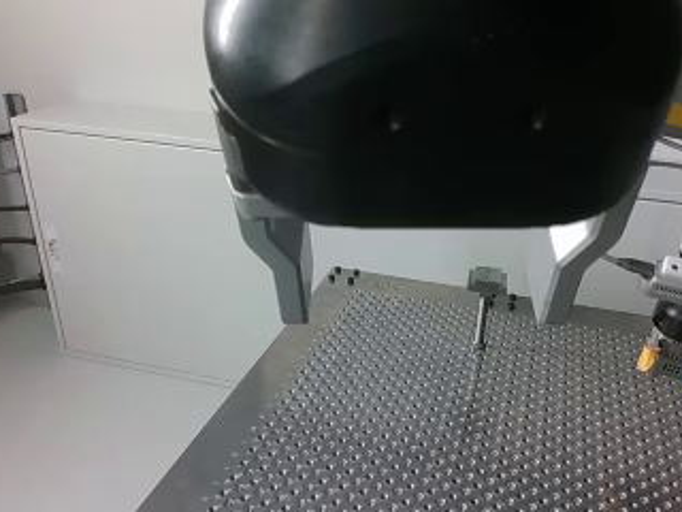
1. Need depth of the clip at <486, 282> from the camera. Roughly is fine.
73 centimeters
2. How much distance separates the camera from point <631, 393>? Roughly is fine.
73 centimeters
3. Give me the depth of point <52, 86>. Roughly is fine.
184 centimeters
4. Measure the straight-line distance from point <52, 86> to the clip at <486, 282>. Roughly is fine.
155 centimeters
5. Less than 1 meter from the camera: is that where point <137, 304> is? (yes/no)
no
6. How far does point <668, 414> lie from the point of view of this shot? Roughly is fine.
69 centimeters
